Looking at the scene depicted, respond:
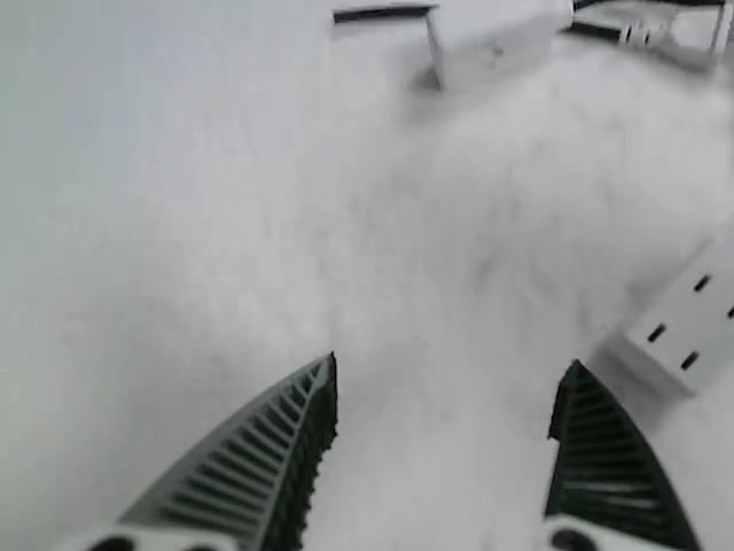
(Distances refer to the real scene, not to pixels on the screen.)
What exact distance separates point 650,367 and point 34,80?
270mm

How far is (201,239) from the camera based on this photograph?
201 millimetres

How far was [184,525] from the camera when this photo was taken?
0.079 meters

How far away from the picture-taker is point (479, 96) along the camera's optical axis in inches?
7.52

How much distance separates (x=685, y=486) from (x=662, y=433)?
0.052ft

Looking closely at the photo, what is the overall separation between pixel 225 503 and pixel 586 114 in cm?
16.8

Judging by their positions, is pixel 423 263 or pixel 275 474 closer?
pixel 275 474

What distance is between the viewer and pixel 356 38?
0.207 meters

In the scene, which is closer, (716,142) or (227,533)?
(227,533)

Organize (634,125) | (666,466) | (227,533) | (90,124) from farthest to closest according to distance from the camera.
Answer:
(90,124), (634,125), (666,466), (227,533)

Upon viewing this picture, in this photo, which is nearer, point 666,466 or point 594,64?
point 666,466

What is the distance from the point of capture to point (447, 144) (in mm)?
190

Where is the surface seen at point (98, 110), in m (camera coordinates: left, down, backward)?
(0.110, -0.068, -0.224)

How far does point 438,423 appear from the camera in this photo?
170mm

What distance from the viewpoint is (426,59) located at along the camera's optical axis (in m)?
0.200

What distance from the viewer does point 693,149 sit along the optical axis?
0.571ft

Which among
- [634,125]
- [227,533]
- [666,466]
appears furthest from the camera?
[634,125]

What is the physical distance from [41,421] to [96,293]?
51mm

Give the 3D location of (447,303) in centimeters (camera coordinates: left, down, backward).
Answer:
(-3.1, 1.2, -17.8)

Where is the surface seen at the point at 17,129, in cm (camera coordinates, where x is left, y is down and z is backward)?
(14.9, -6.2, -23.0)

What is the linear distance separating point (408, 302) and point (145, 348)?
99 millimetres

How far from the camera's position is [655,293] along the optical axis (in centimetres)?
16.7

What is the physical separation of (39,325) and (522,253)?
0.185 meters
